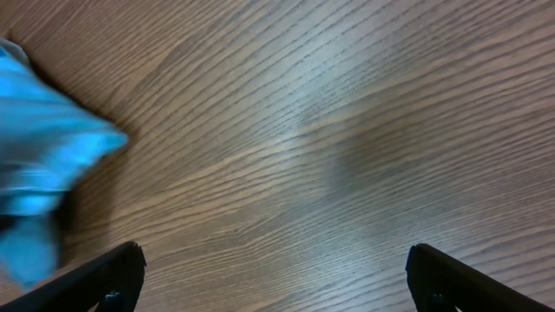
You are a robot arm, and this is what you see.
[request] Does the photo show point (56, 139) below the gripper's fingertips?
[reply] No.
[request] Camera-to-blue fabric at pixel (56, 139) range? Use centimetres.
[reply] Somewhere near 29.4 cm.
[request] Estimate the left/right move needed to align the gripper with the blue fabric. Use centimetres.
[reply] It comes to 23.1 cm to the left.
